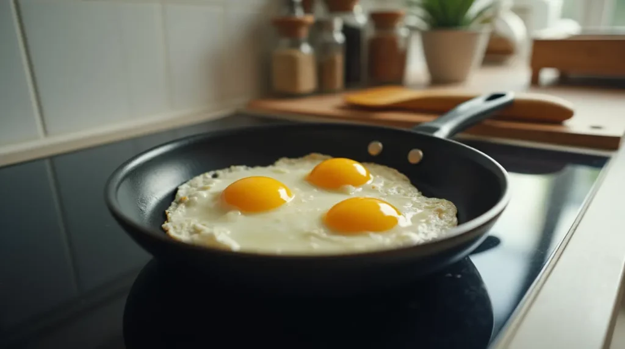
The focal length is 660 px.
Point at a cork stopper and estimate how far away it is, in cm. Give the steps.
Location: (293, 25)
Endpoints: (274, 25), (314, 22)
Size in the image = √((314 − 274)² + (25 − 22)²) = 40 px
Real size ≈ 4.8 cm
Depth = focal length × real size / size in the image = 660 × 4.8 / 40 = 79.2 cm
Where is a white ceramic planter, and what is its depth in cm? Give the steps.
Location: (453, 53)
Endpoints: (426, 62), (487, 41)
Size in the image = √((487 − 426)² + (62 − 41)²) = 65 px
Real size ≈ 9.1 cm
Depth = focal length × real size / size in the image = 660 × 9.1 / 65 = 92.4 cm
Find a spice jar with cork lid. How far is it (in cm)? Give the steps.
Location: (293, 57)
Endpoints: (293, 16), (293, 95)
Size in the image = 95 − 16 = 79 px
Real size ≈ 9.8 cm
Depth = focal length × real size / size in the image = 660 × 9.8 / 79 = 81.9 cm
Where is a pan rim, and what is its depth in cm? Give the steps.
Location: (420, 250)
Endpoints: (104, 188), (498, 213)
Size in the image = √((498 − 104)² + (213 − 188)²) = 395 px
Real size ≈ 22.2 cm
Depth = focal length × real size / size in the image = 660 × 22.2 / 395 = 37.1 cm
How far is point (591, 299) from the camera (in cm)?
39.5
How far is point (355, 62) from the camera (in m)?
0.946
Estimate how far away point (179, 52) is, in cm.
73.9
